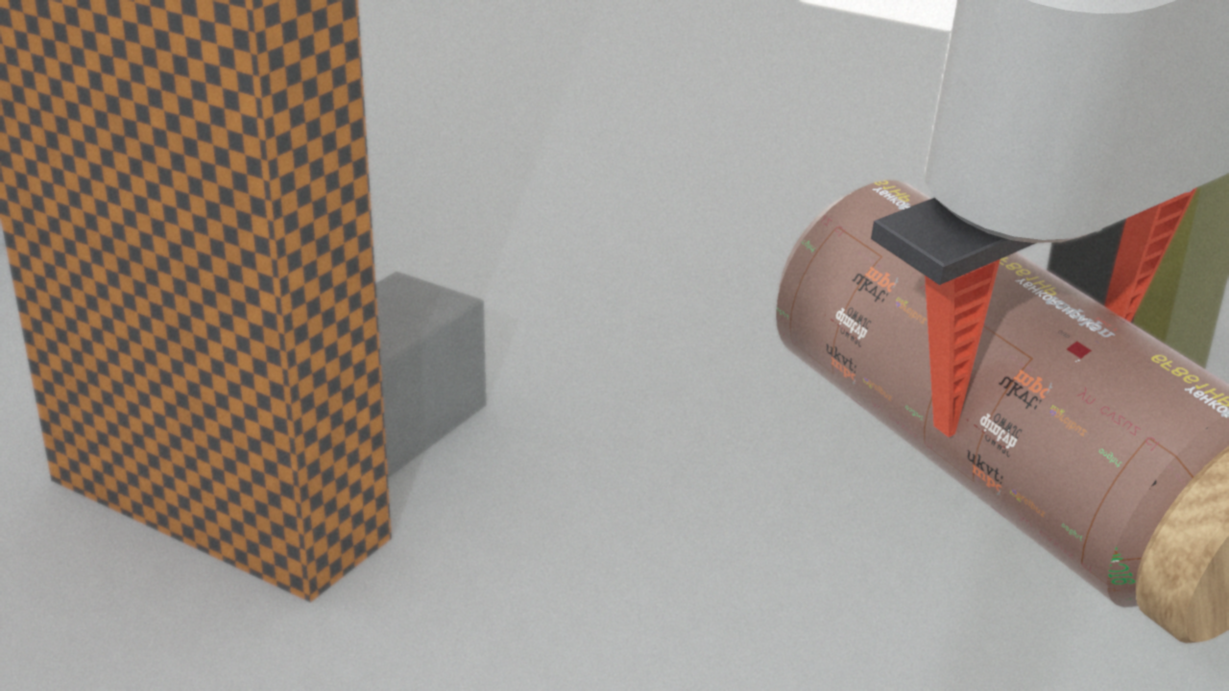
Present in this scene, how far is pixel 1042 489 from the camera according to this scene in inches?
15.37

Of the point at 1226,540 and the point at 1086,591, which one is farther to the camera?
the point at 1086,591

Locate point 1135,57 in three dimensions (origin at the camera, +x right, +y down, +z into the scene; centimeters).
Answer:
(11.1, -6.2, 33.0)

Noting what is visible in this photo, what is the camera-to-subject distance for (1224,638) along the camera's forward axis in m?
2.096

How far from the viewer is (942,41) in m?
4.258

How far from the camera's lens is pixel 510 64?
13.185 ft

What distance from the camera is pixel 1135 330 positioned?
40.4 cm

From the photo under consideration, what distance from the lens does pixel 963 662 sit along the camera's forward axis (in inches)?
80.41

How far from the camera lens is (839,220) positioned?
446 millimetres

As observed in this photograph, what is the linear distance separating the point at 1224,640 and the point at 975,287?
191.5 cm

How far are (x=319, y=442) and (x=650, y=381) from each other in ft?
2.530

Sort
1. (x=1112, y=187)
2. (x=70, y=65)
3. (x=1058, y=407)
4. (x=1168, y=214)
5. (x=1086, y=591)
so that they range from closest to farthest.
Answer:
(x=1112, y=187), (x=1058, y=407), (x=1168, y=214), (x=70, y=65), (x=1086, y=591)

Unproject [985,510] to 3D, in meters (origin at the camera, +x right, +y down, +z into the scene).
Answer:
(0.564, 0.250, 2.343)

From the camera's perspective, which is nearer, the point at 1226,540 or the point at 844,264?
the point at 1226,540

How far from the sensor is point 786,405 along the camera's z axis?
2.592m

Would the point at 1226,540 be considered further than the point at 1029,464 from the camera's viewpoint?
No

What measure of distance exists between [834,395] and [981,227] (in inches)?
89.94

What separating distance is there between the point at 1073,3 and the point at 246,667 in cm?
184.4

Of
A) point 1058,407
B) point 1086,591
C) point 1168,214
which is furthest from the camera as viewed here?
point 1086,591

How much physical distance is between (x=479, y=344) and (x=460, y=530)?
353 mm

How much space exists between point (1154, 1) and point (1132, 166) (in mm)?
42

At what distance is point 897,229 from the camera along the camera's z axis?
360mm

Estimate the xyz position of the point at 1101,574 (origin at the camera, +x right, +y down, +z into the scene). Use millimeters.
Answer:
(121, 57, 384)
